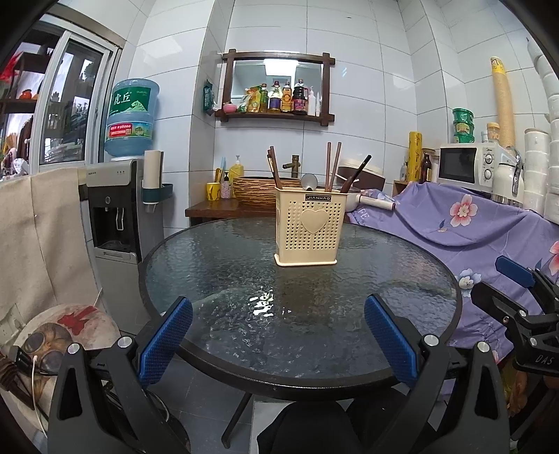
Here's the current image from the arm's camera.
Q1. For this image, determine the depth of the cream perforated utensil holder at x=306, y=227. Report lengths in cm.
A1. 41.8

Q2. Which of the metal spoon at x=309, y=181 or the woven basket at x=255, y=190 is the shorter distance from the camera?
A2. metal spoon

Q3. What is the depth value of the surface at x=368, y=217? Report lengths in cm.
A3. 96.6

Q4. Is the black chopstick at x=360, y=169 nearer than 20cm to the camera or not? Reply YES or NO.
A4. NO

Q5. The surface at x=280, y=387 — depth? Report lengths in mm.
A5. 169

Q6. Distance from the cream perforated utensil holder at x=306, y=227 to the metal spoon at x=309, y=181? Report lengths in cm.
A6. 10.4

